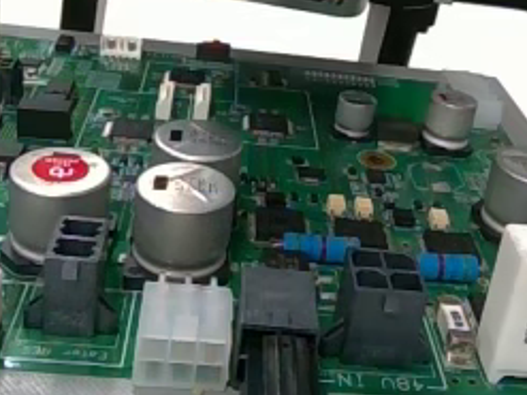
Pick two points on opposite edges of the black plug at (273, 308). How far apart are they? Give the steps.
Actual span ≈ 1.3 cm
Edges: (237, 308), (316, 308)
Apparent span = 316 - 237 = 79 px
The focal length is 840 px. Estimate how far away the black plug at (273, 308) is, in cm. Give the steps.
Distance = focal length * actual span / apparent span = 840 * 1.3 / 79 = 13.8 cm
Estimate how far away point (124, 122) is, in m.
0.213
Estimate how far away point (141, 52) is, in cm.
25.6
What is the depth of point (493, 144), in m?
0.229
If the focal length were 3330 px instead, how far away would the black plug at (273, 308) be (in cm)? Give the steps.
Distance = focal length * actual span / apparent span = 3330 * 1.3 / 79 = 54.8 cm
